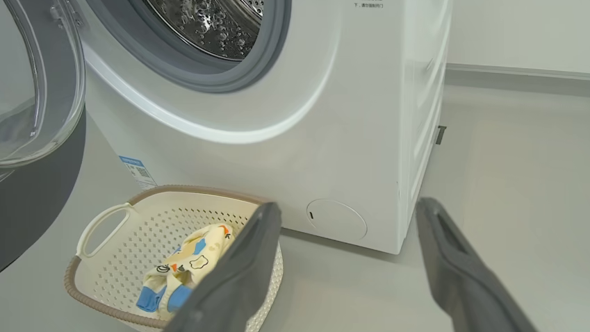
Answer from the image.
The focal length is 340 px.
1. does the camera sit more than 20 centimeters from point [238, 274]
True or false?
False.
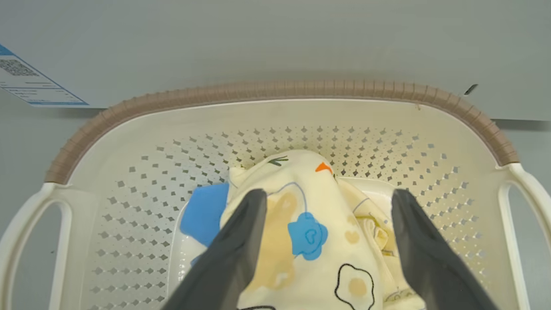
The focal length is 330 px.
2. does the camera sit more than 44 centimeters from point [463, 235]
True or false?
False.
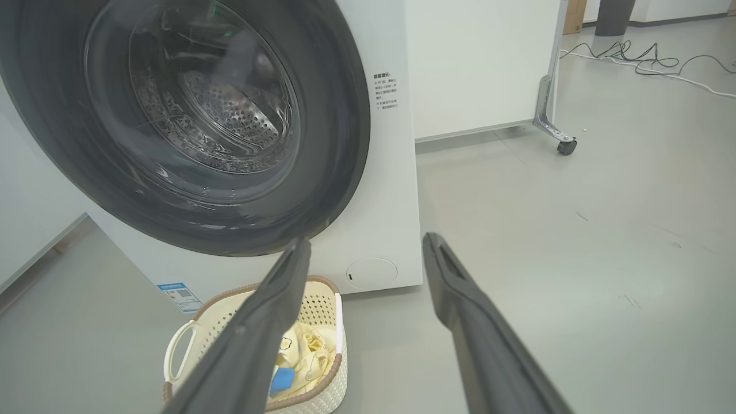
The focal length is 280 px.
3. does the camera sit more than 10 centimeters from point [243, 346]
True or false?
False.
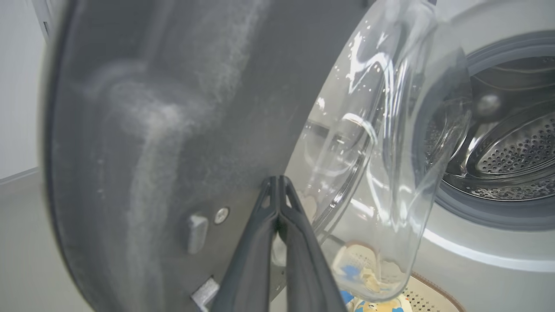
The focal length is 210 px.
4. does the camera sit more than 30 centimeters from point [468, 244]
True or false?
True.
